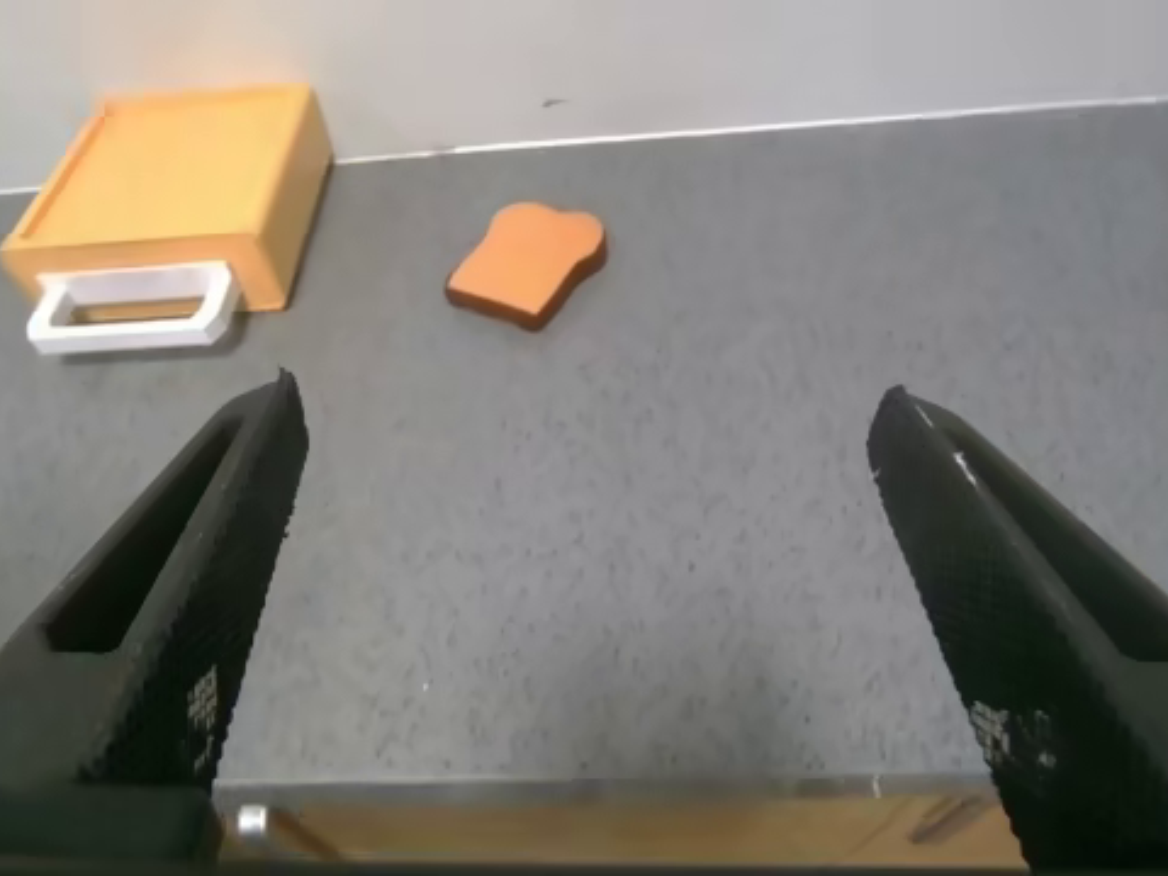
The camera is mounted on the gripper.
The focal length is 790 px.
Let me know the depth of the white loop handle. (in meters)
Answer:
around 0.582 m
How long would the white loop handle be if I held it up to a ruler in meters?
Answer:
around 0.150 m
